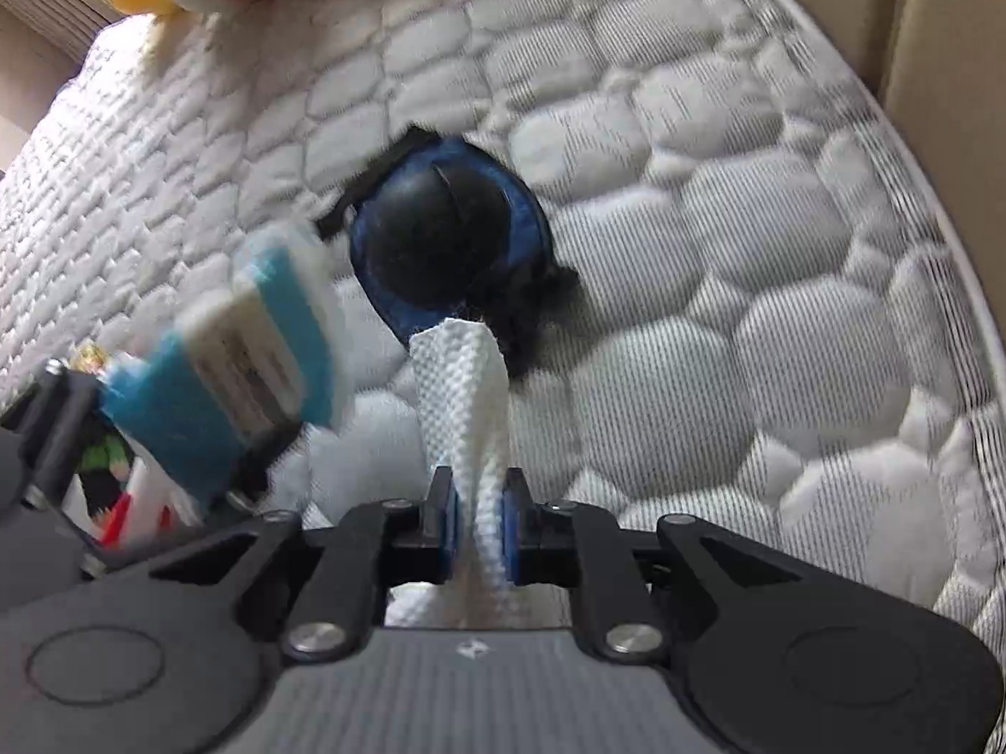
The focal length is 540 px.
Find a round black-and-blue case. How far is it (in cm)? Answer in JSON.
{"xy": [448, 250], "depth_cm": 24.0}
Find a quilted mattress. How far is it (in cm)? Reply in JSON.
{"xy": [728, 271], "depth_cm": 20.5}
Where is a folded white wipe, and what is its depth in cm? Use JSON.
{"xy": [467, 416], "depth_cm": 13.3}
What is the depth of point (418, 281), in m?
0.251
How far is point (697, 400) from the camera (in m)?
0.197
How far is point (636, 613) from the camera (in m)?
0.060
